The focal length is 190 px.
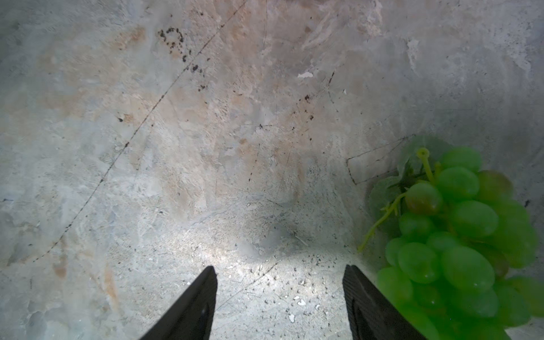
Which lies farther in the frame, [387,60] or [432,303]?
[387,60]

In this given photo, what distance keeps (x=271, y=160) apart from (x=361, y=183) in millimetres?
68

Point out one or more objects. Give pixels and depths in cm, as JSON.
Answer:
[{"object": "grey stone counter", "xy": [206, 147], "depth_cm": 14.6}]

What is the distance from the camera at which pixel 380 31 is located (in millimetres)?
143

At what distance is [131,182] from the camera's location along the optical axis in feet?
0.49

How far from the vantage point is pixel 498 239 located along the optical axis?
0.319 feet

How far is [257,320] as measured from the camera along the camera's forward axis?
0.14 metres

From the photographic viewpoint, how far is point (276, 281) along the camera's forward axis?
0.14 m

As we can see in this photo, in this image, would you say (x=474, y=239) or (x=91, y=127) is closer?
(x=474, y=239)

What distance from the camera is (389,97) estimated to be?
14.1 cm

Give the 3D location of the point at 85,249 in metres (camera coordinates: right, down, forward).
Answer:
(-0.151, 0.060, 0.148)

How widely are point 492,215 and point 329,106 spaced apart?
10.7 centimetres

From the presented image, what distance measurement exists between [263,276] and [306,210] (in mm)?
57

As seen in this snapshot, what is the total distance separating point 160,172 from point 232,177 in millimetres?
56

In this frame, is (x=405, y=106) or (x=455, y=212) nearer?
(x=455, y=212)

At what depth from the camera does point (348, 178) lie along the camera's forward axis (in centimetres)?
14.1

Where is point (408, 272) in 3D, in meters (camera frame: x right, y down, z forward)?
(0.067, 0.051, 0.100)

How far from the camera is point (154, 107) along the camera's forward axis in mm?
149
